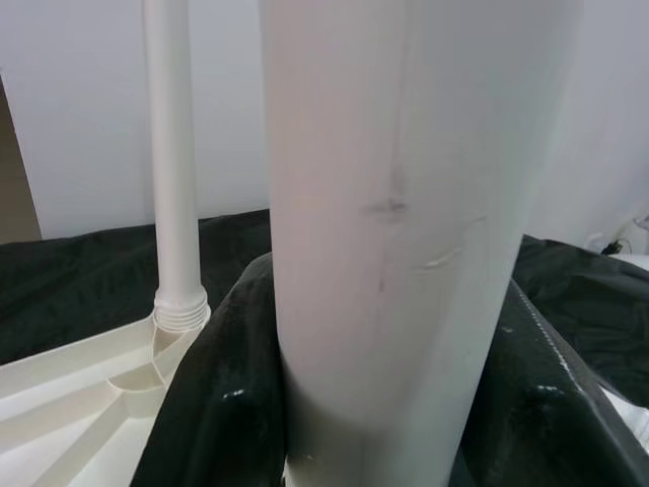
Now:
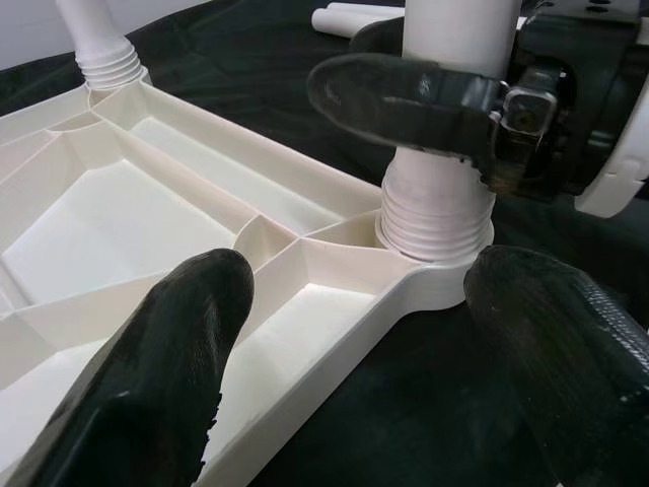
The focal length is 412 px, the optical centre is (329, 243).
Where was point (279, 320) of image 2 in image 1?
out of view
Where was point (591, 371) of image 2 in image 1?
on the gripper
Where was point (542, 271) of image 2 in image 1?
on the gripper
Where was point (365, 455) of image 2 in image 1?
out of view
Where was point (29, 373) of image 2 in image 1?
out of view
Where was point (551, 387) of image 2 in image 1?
on the gripper
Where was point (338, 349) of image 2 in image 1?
out of view
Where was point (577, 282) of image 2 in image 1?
on the gripper
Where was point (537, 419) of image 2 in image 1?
on the gripper
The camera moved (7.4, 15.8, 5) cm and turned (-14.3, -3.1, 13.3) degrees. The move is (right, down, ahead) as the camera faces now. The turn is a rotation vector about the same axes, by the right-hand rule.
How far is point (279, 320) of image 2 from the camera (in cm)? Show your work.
Match in image 1: out of view, so can't triangulate
Depth ≈ 20.1 cm
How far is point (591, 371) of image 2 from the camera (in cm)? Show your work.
Match in image 1: it moves with the camera, so can't triangulate
Depth ≈ 6.1 cm
